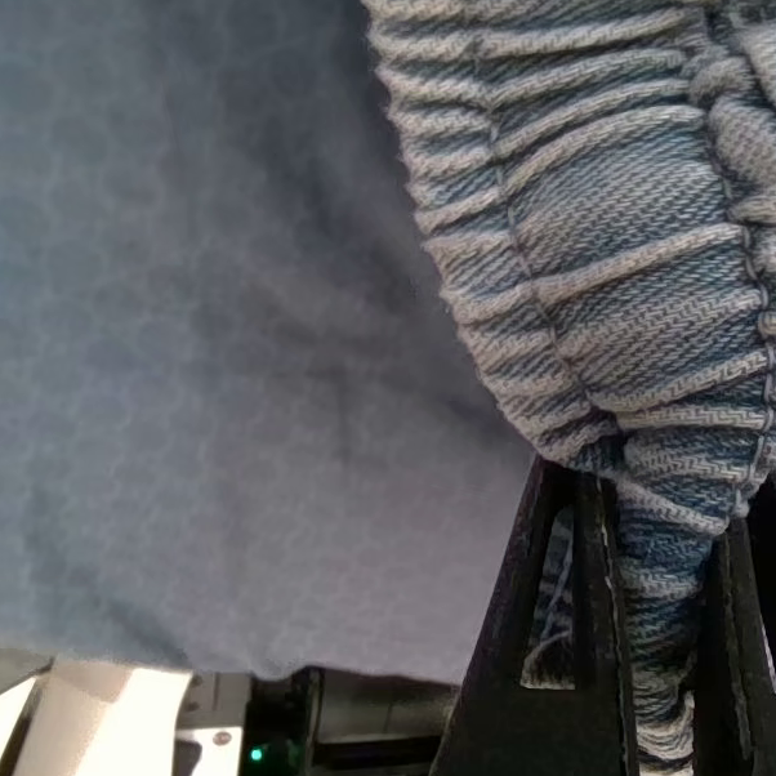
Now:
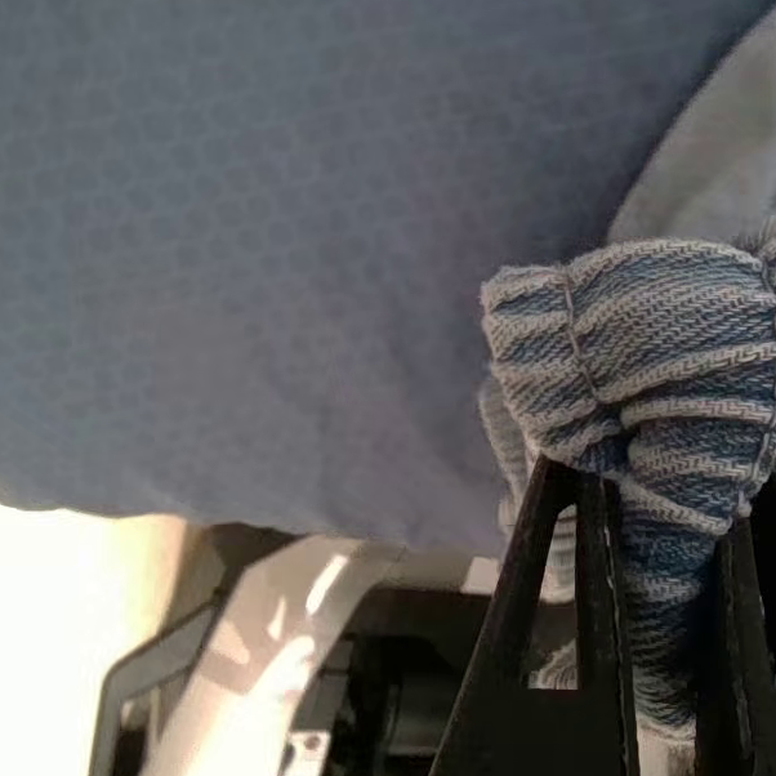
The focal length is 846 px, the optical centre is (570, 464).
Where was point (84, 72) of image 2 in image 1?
out of view
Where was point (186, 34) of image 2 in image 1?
out of view
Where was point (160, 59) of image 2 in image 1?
out of view
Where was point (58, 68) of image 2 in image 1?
out of view
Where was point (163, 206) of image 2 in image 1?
out of view
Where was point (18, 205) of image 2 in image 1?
out of view
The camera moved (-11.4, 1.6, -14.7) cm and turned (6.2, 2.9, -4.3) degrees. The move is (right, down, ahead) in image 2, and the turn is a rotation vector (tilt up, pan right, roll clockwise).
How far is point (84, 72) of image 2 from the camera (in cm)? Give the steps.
In image 1: out of view, so can't triangulate
Depth by eye ≈ 18.4 cm
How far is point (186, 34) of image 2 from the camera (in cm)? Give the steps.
In image 1: out of view, so can't triangulate
Depth by eye ≈ 18.6 cm
